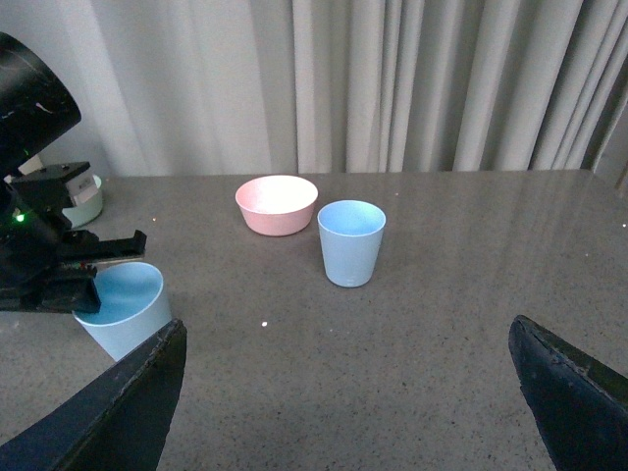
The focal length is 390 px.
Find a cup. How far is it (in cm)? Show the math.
Location: (351, 225)
Endpoints: (351, 200), (351, 287)
Apparent size = 287 - 200 = 87 px
Physical size ≈ 10.5 cm
Depth = focal length × physical size / apparent size = 390 × 10.5 / 87 = 47.1 cm
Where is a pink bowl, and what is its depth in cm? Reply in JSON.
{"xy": [276, 203], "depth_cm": 63.0}
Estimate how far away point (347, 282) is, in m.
0.463
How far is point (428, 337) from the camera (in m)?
0.404
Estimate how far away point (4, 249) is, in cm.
25.0
